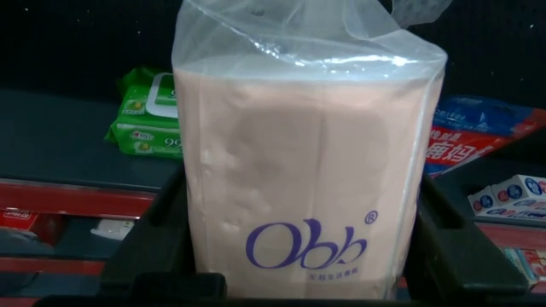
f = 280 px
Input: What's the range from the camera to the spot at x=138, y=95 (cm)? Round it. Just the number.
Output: 35
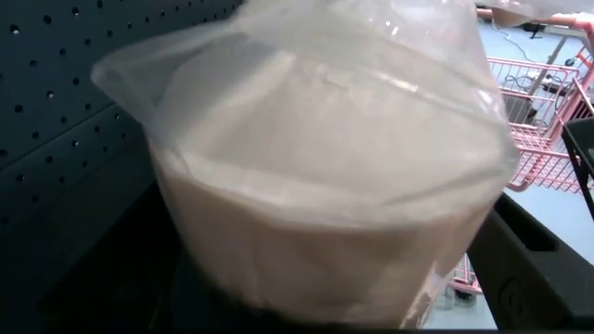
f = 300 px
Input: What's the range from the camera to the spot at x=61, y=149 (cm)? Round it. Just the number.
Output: 26
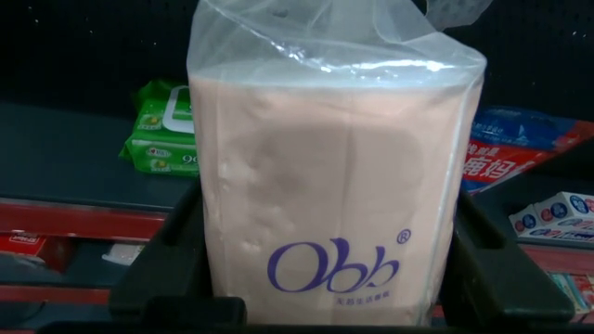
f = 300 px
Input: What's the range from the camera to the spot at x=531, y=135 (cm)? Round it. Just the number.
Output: 34
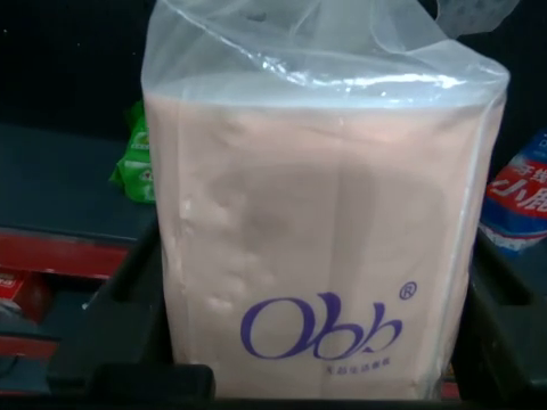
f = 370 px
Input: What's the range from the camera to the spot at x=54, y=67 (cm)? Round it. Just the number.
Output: 39
